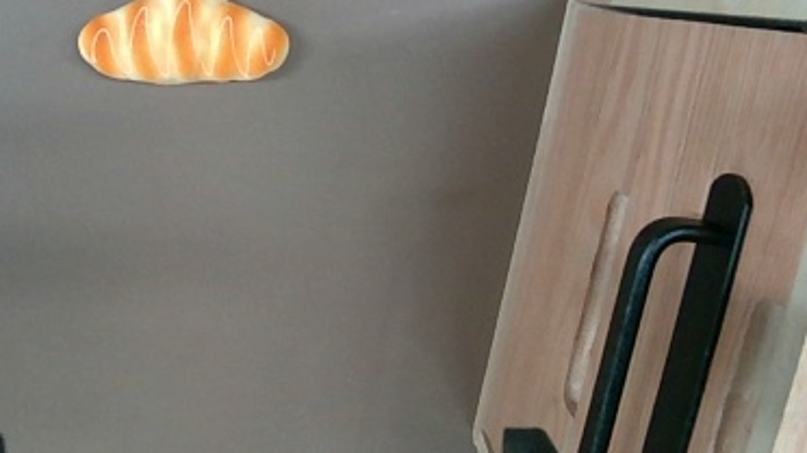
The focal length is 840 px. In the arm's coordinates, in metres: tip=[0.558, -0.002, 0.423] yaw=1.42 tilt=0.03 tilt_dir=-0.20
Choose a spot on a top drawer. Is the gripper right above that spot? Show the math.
Top drawer: at (654, 254)
Where the gripper would land: (291, 93)
Gap right in the image ≈ 0.147 m
Gap up in the image ≈ -0.027 m
Image right, in the arm's axes = (cos(yaw), sin(yaw)) = (cos(1.42), sin(1.42)) = (0.150, 0.989)
Image up, in the arm's axes = (-sin(yaw), cos(yaw)) = (-0.989, 0.150)
Move = gap right · image right + gap up · image up = 0.147 · (0.150, 0.989) + (-0.027) · (-0.989, 0.150) = (0.049, 0.141) m
Target = tip + move = (0.558, -0.002) + (0.049, 0.141) = (0.607, 0.139) m
Distance to move = √(0.049² + 0.141²) = 0.149 m
Lined up (within 0.02 m)? 0.149 ≥ 0.02, so no
